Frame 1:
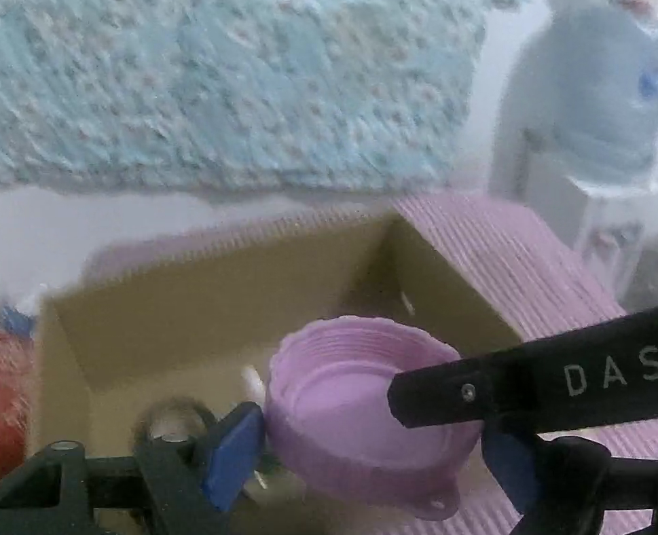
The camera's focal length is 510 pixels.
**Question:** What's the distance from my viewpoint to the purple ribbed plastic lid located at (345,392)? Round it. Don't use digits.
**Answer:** Fifteen centimetres.

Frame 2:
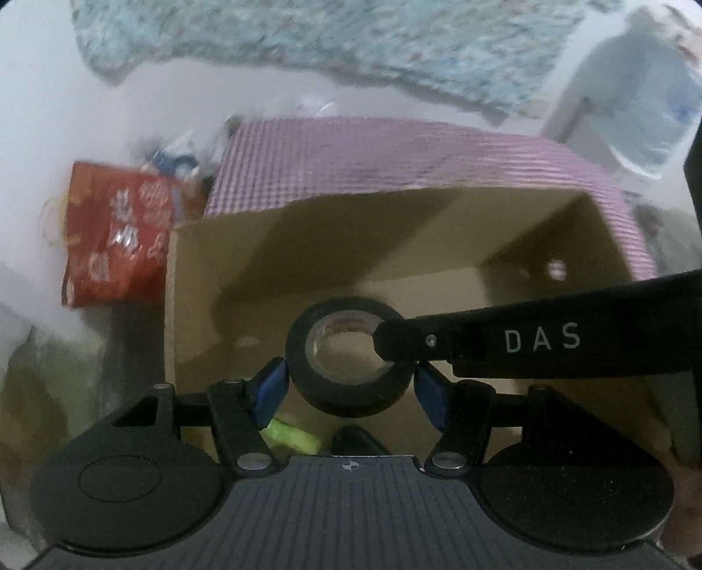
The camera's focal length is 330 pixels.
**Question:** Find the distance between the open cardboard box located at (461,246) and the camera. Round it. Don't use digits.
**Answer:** Twenty-four centimetres.

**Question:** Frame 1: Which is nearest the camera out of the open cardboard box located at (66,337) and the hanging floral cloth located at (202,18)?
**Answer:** The open cardboard box.

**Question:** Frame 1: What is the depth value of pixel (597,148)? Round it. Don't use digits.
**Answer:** Ninety-five centimetres.

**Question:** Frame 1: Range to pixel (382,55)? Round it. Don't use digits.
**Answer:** Ninety-four centimetres.

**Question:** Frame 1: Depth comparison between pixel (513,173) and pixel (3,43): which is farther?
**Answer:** Pixel (513,173).

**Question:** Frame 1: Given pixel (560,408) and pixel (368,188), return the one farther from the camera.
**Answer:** Pixel (368,188).

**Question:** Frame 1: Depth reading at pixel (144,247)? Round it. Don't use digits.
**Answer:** Sixty-two centimetres.

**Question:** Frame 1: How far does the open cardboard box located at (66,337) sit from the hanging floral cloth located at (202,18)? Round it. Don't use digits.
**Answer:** Sixty-eight centimetres.

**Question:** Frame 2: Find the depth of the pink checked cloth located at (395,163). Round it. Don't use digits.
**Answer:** Thirty-four centimetres.

